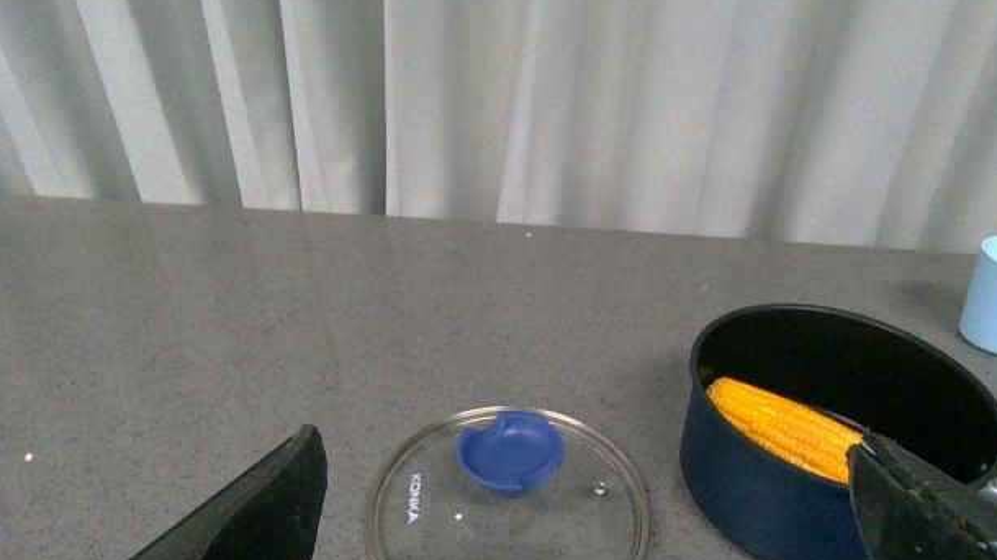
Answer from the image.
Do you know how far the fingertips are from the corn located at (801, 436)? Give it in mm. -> About 310 mm
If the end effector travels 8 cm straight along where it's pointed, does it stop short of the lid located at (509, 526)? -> Yes
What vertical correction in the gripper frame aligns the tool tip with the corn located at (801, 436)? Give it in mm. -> Down: 174 mm
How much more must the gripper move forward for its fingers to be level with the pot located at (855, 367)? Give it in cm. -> About 28.7 cm
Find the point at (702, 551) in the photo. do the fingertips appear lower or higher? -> Higher
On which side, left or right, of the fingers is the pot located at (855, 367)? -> Right
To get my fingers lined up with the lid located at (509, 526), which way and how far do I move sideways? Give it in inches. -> Left: 0.6 in
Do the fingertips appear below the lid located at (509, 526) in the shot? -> No
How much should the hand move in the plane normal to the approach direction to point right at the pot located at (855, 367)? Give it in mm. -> Right: 219 mm, down: 182 mm
